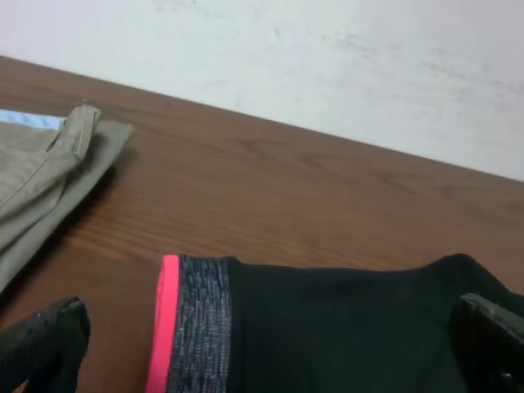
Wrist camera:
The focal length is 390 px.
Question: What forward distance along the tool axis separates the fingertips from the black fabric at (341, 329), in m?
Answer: 0.147

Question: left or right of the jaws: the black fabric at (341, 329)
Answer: right

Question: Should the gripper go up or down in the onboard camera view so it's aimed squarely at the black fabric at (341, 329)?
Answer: down

